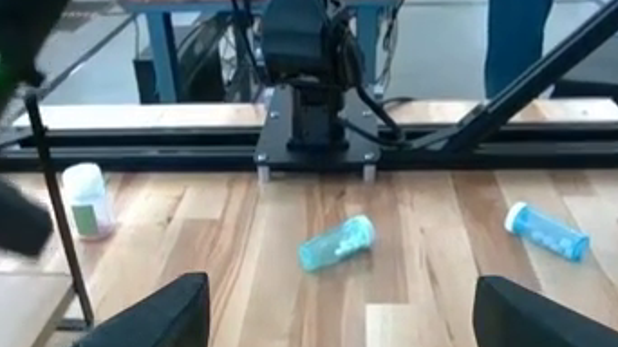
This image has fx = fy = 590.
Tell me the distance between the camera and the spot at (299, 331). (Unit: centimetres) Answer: 40.7 cm
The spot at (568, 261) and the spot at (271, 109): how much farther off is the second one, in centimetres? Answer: 22.5 cm
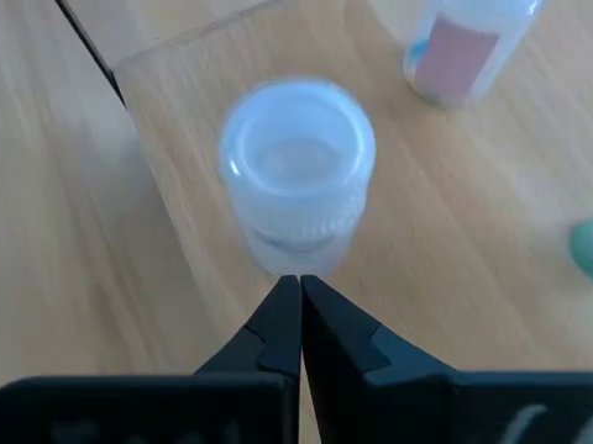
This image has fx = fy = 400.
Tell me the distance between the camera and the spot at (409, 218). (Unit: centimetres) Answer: 14.0 cm
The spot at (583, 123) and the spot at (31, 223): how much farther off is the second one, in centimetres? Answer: 3.5 cm
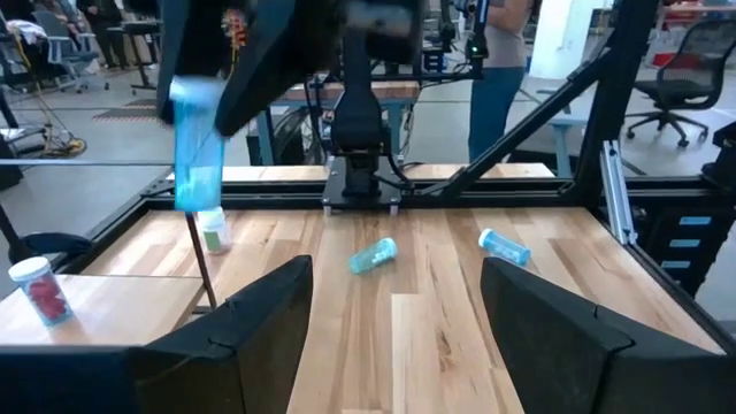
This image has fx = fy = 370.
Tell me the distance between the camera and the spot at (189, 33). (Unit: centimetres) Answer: 13.8 cm
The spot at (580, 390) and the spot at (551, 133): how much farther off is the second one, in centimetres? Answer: 169.2 cm
